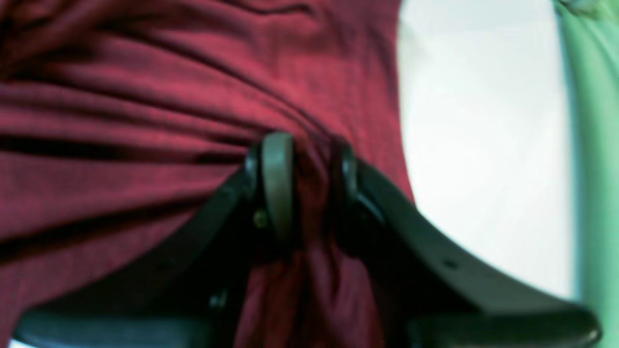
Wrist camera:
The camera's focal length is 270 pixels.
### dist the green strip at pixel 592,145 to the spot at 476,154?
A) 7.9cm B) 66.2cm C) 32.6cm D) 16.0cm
A) 7.9cm

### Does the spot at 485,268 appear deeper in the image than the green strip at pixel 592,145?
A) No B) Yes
A) No

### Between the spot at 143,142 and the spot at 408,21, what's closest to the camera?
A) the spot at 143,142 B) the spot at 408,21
A) the spot at 143,142

